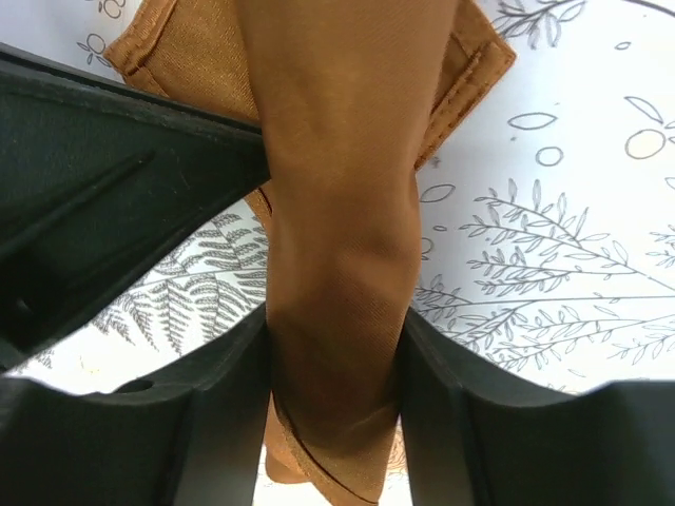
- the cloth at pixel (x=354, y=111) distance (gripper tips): 79 mm
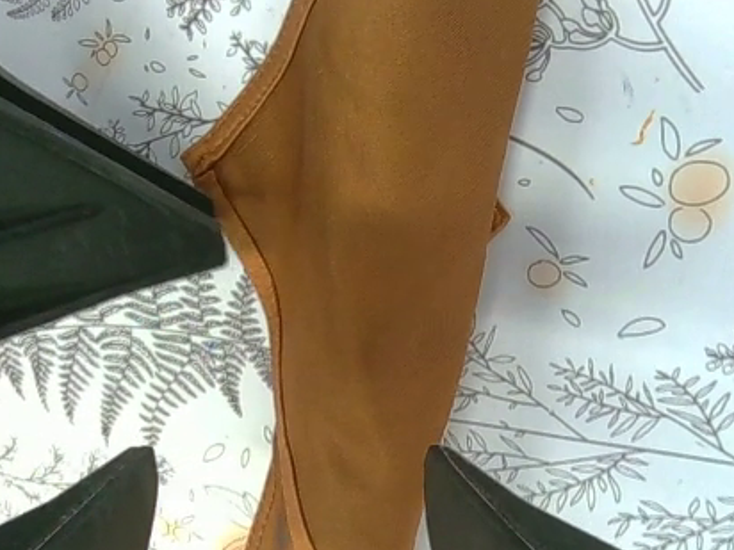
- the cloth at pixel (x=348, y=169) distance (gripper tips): 72 mm
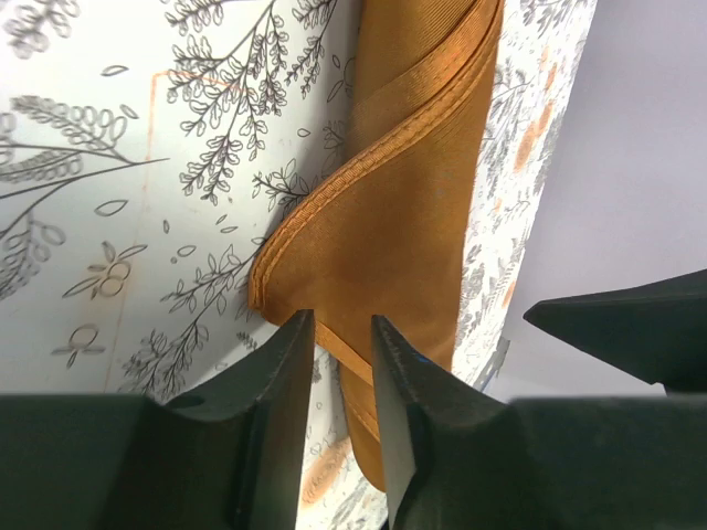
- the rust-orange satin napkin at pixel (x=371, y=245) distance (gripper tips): 28 mm
